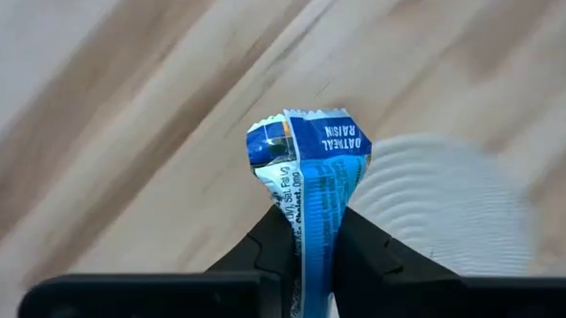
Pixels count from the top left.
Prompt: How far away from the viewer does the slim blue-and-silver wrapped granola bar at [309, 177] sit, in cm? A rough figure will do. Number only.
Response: 8

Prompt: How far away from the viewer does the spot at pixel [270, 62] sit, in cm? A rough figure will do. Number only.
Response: 20

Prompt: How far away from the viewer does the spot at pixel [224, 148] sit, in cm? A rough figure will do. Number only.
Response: 21

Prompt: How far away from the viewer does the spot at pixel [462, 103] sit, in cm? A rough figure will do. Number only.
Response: 22

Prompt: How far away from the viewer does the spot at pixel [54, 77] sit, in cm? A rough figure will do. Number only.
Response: 19

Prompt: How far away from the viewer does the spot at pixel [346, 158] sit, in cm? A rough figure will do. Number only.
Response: 8

